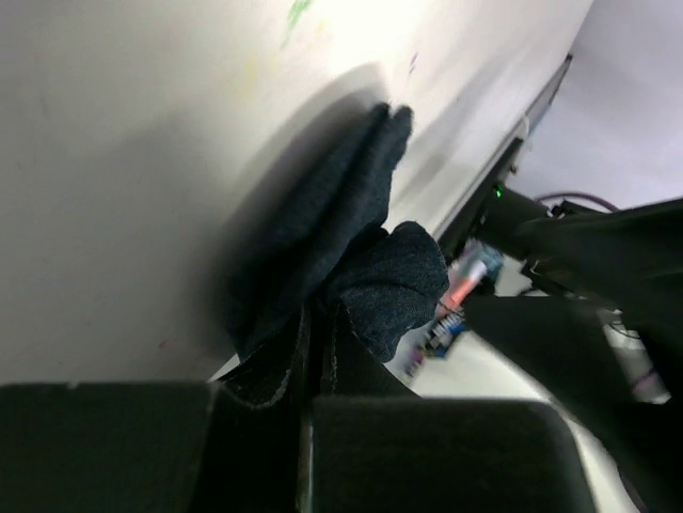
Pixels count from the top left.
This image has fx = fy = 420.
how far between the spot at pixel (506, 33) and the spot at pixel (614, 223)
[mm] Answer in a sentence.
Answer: The direct distance between the spot at pixel (506, 33) and the spot at pixel (614, 223) works out to 134 millimeters.
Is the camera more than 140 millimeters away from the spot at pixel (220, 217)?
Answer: No
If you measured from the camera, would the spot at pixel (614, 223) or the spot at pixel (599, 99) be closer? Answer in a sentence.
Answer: Of the spot at pixel (614, 223) and the spot at pixel (599, 99), the one in front from the camera's view is the spot at pixel (614, 223).
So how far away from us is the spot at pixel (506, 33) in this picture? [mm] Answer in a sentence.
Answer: The camera depth at the spot at pixel (506, 33) is 220 millimeters.
